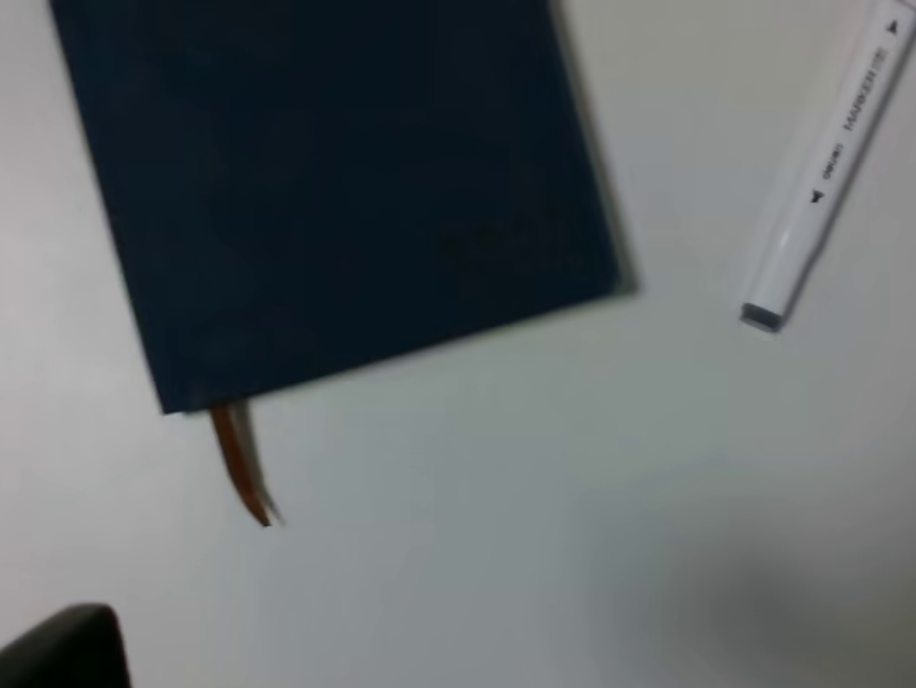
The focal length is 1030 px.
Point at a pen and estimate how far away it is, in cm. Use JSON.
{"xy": [826, 162], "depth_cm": 35.8}
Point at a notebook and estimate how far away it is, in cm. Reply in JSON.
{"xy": [331, 181], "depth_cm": 33.3}
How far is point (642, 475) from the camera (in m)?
0.354
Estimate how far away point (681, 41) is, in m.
0.356
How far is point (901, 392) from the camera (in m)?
0.358
